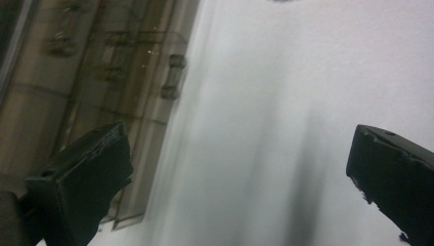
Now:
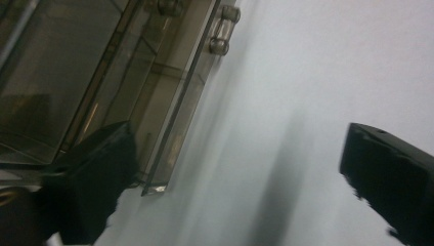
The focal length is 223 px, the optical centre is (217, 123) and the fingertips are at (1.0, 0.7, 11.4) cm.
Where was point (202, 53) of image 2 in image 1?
[158, 101]
